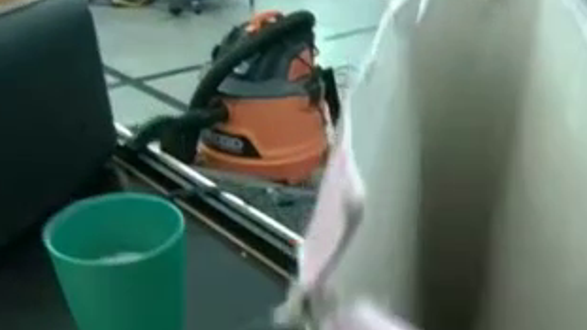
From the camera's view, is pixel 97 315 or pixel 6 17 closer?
pixel 97 315

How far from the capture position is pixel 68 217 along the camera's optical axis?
0.399 meters

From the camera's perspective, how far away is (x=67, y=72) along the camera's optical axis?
1.913 ft

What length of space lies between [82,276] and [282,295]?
0.171m

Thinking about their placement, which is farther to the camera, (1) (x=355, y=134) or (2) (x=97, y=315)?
(2) (x=97, y=315)

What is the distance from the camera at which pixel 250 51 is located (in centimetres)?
212.2

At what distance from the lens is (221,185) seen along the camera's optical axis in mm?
617

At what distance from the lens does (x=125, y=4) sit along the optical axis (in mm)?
4859

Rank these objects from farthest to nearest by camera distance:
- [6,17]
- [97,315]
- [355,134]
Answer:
[6,17], [97,315], [355,134]

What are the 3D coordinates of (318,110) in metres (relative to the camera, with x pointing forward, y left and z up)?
(2.247, -0.098, 0.194)

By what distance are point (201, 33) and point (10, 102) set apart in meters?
3.841

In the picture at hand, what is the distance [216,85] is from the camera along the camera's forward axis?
2126mm

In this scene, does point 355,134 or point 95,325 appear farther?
point 95,325

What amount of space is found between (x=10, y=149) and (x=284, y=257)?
0.229 m

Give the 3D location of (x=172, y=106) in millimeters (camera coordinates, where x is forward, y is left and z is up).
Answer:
(3074, 556, 271)

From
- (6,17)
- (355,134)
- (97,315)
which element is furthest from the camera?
(6,17)

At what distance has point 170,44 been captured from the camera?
13.153ft

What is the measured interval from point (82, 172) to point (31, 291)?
0.148m

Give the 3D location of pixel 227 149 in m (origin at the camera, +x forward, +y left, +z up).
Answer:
(2.185, 0.216, 0.047)

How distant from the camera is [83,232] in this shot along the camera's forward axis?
0.409 meters

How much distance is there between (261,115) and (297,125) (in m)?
0.134

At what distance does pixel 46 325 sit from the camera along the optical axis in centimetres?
46.3

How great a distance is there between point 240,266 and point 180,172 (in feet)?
0.538
